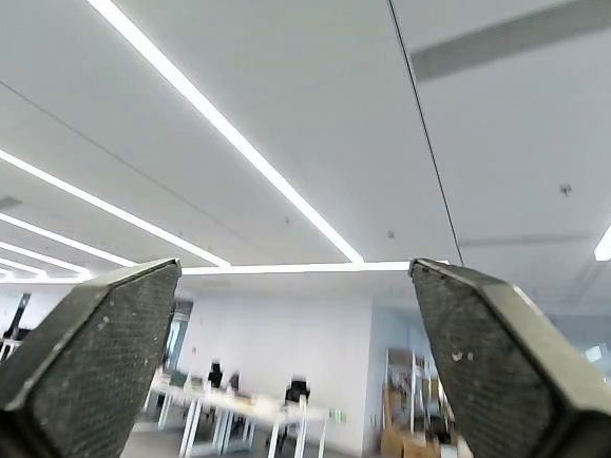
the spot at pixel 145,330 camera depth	7.6 cm
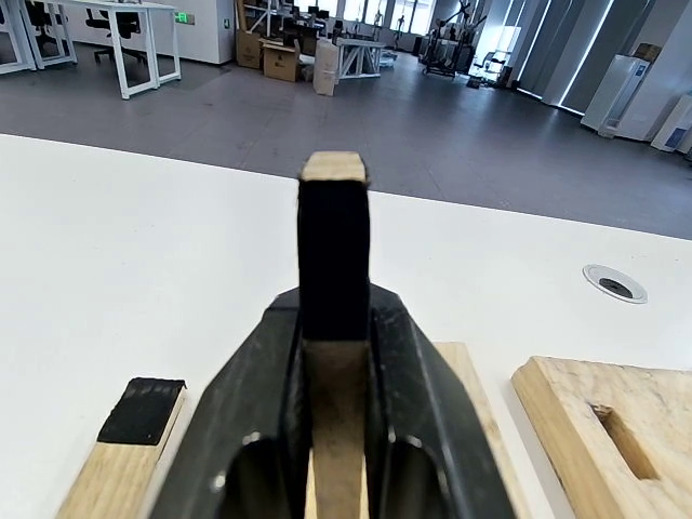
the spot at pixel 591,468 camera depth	14.6 cm
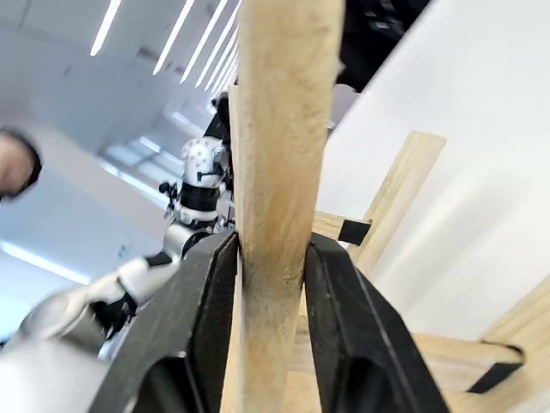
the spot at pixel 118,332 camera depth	35.7 cm
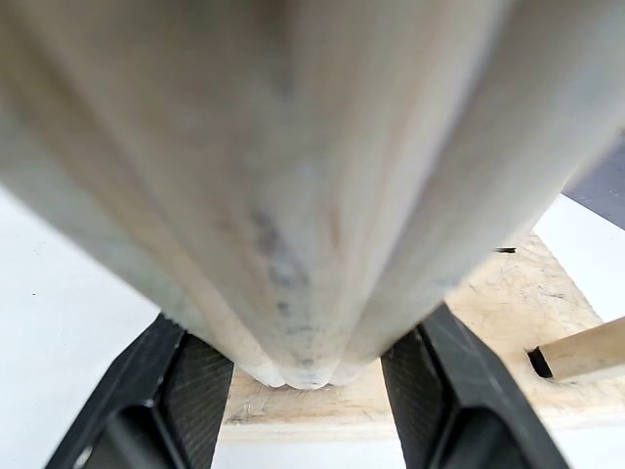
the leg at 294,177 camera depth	3.8 cm
